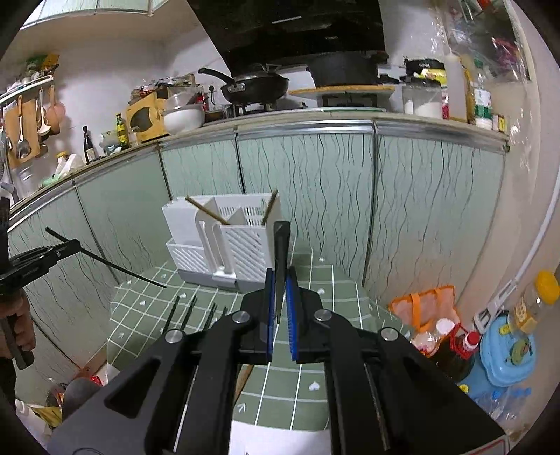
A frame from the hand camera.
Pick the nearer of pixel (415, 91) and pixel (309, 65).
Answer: pixel (415, 91)
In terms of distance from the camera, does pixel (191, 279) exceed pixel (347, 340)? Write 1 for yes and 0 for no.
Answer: 1
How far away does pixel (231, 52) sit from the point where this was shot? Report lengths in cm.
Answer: 91.5 cm
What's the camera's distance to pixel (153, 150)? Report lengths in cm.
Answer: 83.7 cm
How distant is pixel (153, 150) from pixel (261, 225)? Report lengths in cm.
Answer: 82.2 cm
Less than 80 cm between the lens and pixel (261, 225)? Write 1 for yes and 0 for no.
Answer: 1
